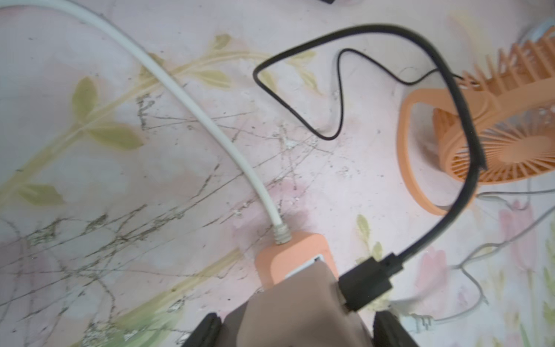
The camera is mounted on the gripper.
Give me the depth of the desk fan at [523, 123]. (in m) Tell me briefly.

The desk fan at [523, 123] sits about 0.187 meters away.

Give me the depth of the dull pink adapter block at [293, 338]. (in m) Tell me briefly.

Somewhere near 0.069 meters.

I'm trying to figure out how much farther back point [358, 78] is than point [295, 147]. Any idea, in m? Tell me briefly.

0.041 meters behind.

